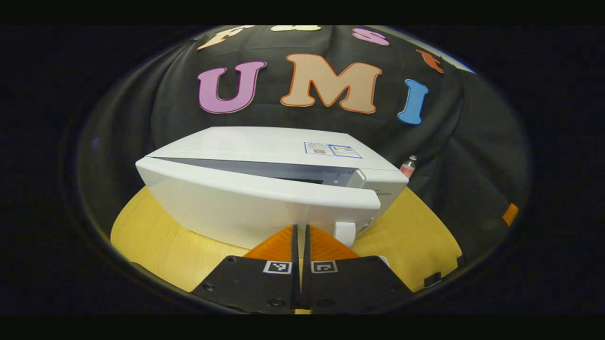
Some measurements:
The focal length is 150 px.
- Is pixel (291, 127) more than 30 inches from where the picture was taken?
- no
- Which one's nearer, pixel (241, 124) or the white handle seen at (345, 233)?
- the white handle seen at (345, 233)
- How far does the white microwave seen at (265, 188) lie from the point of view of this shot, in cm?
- 12.6 centimeters
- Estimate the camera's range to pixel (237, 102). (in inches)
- 18.5 inches
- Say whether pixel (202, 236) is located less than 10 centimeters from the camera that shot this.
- no
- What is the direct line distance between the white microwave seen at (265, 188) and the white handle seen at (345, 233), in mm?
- 92 millimeters
